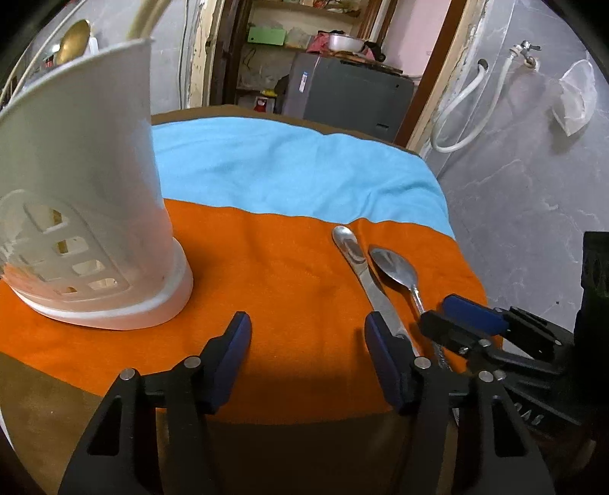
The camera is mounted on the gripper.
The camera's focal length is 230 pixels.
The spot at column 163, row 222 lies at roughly 85 mm from the camera.
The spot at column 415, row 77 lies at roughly 794 mm from the camera.
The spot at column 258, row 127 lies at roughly 242 mm from the camera.
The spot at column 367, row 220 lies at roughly 214 mm from the camera.
